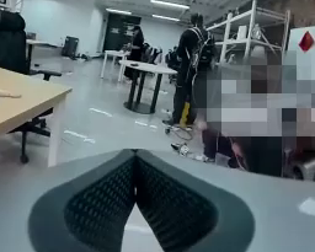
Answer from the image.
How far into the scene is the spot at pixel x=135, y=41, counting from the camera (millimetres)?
3703 mm
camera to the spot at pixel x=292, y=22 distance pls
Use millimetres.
2130 mm
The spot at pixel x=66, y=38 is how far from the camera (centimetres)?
411.8 cm
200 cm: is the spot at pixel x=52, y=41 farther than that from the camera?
yes
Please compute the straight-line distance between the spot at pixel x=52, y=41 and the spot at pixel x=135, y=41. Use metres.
2.423 m
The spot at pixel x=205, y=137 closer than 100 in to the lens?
yes
